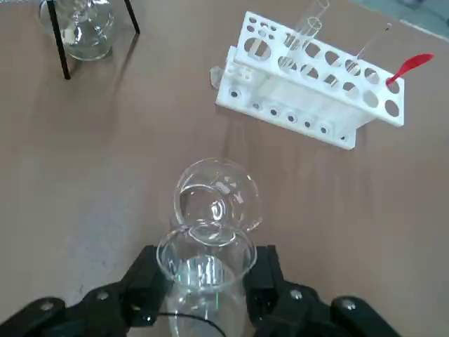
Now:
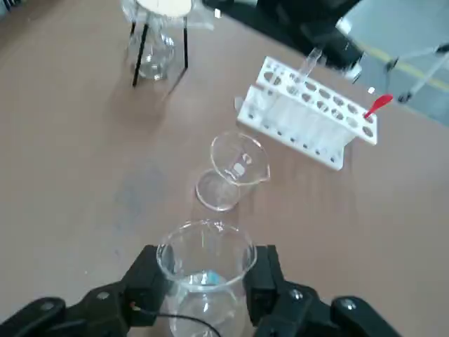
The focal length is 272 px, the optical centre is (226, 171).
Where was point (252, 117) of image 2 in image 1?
[236, 95]
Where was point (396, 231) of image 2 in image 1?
[416, 216]
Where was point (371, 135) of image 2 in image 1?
[396, 112]
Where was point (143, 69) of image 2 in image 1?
[75, 51]
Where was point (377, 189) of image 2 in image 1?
[395, 166]
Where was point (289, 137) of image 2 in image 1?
[286, 115]
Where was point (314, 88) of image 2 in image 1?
[318, 52]
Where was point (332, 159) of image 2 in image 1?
[342, 138]
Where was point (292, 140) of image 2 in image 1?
[290, 118]
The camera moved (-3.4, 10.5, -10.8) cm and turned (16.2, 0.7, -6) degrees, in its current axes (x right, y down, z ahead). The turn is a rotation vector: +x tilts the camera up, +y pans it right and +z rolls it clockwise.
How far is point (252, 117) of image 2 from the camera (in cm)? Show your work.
Same point in image 1: (236, 95)
Lens distortion: small
With the camera's turn undone = (236, 95) rotated by (-16.2, -0.7, 6) degrees = (236, 175)
Shift in y = 175 − 117 = 58 px
Pixels from centre = 175 − 171 = 4 px
Depth = (focal length × move down − pixels from centre × move ahead) / shift = (272 × 10.5 − 4 × (-10.8)) / 58 = (2856 − (-43.2)) / 58 = 2899.2 / 58 = 50.0 cm
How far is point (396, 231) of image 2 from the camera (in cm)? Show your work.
Same point in image 1: (416, 216)
Lens distortion: small
With the camera's turn undone = (416, 216) rotated by (-16.2, -0.7, 6) degrees = (420, 323)
Shift in y = 323 − 231 = 92 px
Pixels from centre = 323 − 171 = 152 px
Depth = (focal length × move down − pixels from centre × move ahead) / shift = (272 × 10.5 − 152 × (-10.8)) / 92 = (2856 − (-1641.6)) / 92 = 4497.6 / 92 = 48.9 cm
